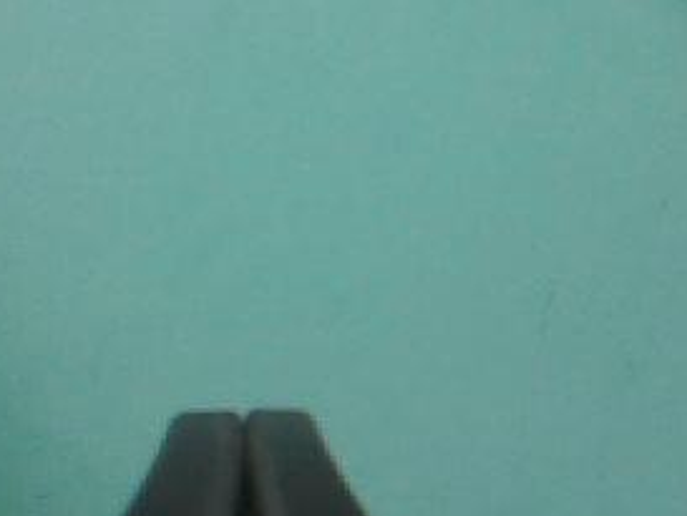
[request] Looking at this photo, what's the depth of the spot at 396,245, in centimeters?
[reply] about 51.1 centimeters
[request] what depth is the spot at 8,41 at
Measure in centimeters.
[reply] about 54.4 centimeters
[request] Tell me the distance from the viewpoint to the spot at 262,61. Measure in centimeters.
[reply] about 54.4 centimeters
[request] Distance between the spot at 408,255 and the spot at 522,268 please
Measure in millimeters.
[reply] about 45 millimeters
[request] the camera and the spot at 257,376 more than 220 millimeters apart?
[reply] yes
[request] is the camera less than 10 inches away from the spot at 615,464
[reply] no
